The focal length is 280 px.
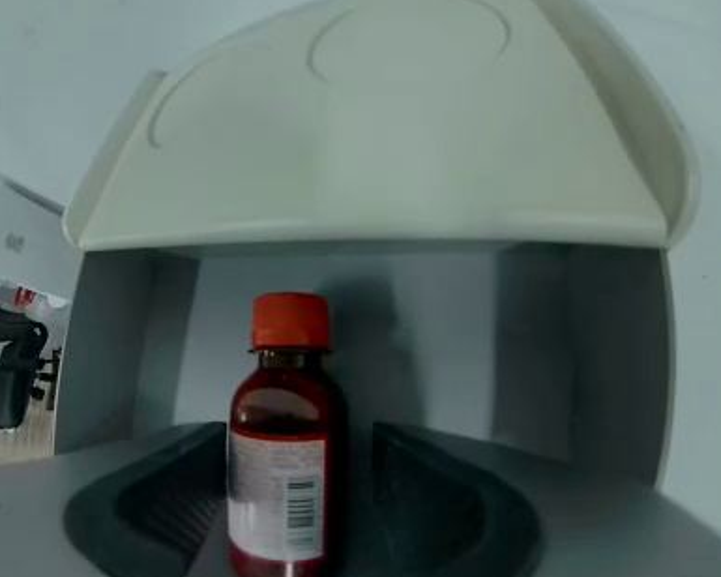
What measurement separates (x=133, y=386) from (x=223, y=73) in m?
0.201

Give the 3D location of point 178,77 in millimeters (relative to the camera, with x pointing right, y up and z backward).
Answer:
(-103, 130, -122)

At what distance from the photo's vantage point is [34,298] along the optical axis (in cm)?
70.6

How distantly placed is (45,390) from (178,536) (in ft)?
6.008

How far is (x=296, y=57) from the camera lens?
10.0cm

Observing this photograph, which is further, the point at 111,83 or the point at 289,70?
the point at 111,83

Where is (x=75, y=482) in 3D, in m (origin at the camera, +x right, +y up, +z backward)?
(-0.054, -0.040, -0.031)

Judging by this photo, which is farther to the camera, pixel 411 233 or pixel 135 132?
pixel 135 132

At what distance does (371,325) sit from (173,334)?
0.125 m

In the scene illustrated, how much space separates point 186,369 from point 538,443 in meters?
0.182

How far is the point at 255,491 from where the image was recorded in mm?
79

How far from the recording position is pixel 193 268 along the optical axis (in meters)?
0.160

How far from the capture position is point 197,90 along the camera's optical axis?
0.368 ft

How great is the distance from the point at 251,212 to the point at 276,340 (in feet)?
0.159

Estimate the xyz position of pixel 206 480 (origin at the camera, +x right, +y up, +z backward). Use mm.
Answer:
(-47, -64, -72)

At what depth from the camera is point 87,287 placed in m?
0.113

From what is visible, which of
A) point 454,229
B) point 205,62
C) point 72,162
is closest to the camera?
point 454,229

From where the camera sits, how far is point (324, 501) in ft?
0.293

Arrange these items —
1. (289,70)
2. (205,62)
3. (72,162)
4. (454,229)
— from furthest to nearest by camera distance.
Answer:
(72,162) > (205,62) > (289,70) > (454,229)

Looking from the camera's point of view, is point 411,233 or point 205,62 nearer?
point 411,233

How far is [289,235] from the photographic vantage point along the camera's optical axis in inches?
2.93

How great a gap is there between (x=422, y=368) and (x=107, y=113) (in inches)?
21.47

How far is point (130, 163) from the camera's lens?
0.108m
